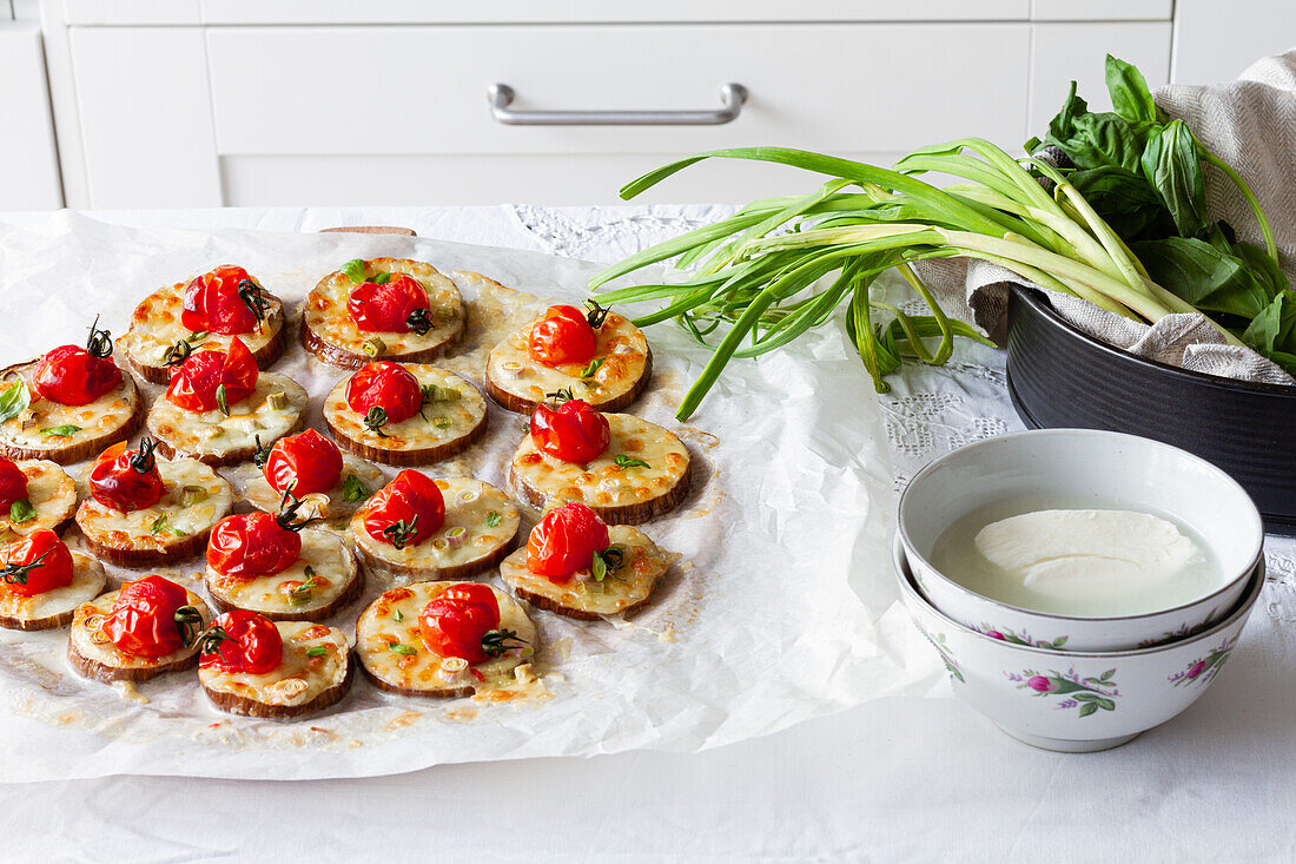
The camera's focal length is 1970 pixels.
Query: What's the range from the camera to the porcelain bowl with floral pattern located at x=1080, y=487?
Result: 734 millimeters.
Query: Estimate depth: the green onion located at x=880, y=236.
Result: 882 millimeters.
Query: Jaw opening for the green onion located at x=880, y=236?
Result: 102 millimeters.
